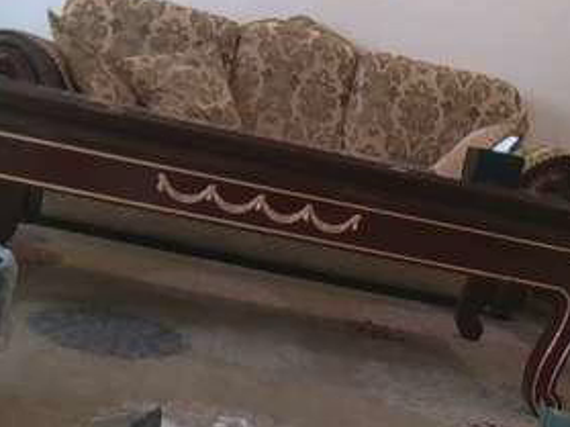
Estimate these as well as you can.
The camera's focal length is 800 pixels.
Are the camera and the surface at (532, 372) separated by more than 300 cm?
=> Nope.
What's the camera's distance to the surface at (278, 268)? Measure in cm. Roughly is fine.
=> 296
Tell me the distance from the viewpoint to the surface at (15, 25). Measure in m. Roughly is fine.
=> 3.69
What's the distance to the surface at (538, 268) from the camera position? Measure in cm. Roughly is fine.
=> 181
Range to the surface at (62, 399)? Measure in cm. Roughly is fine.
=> 140
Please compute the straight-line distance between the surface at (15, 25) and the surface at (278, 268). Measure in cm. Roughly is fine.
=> 176
